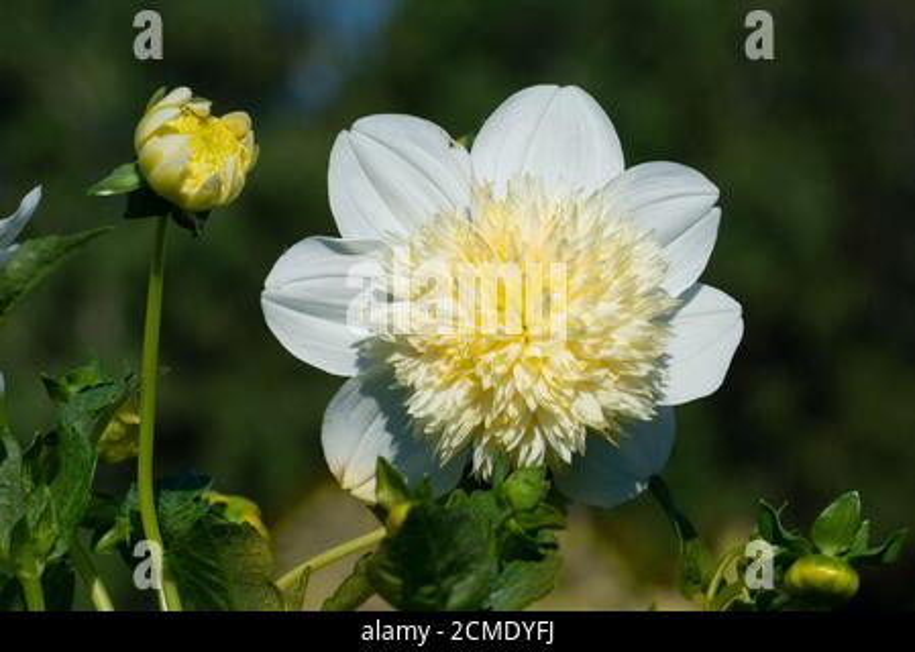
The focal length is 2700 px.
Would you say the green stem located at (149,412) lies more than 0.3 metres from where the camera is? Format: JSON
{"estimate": true}
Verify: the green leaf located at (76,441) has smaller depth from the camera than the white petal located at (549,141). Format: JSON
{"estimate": true}
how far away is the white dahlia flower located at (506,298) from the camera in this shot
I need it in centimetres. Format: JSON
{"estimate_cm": 56.7}
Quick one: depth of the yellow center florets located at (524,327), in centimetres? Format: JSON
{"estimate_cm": 56.8}
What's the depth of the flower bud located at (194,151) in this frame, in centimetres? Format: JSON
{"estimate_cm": 55.3}
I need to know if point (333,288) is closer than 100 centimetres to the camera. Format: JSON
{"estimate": true}
